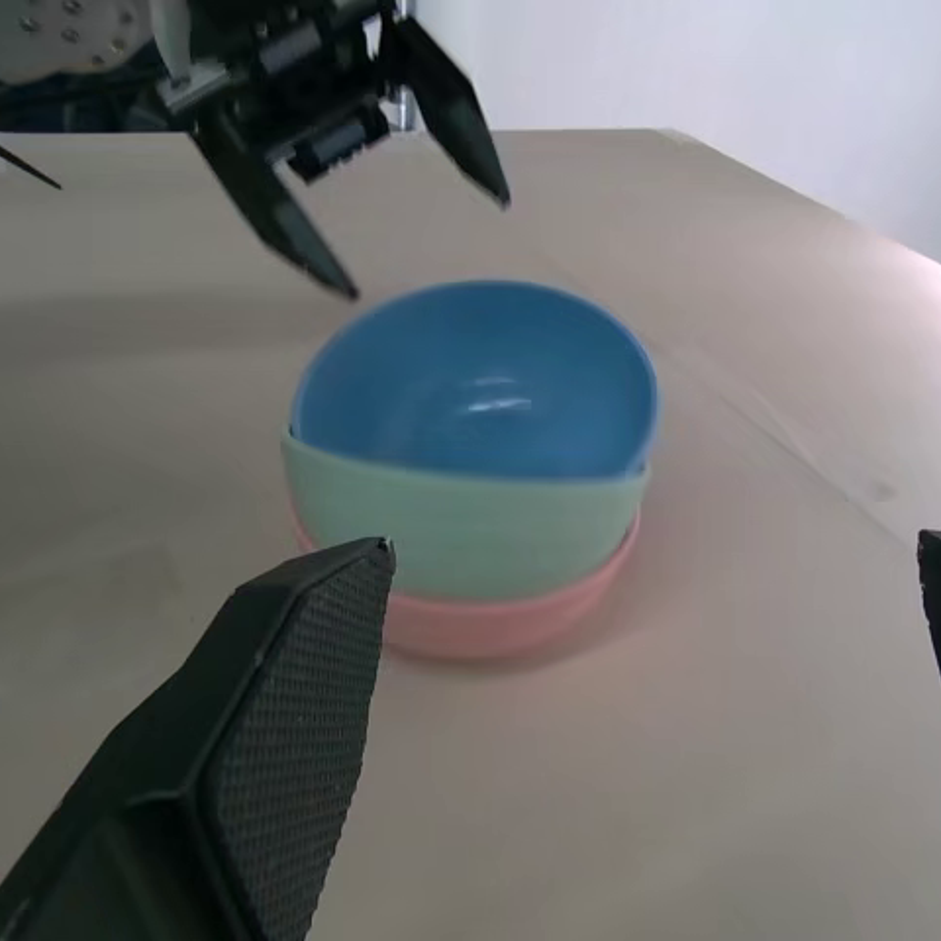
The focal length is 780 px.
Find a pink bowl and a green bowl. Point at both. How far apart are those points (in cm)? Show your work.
Pink bowl: at (426, 628), depth ~ 26.2 cm
Green bowl: at (518, 544), depth ~ 24.5 cm
Difference in the image plane ~ 4.5 cm
Depth difference = 26.2 - 24.5 = 1.7 cm
Straight-line distance = sqrt(difference in the image plane**2 + depth difference**2) = sqrt(4.5**2 + 1.7**2) = 4.8 cm
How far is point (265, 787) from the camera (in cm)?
6.4
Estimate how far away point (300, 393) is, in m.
0.271
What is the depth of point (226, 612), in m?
0.075
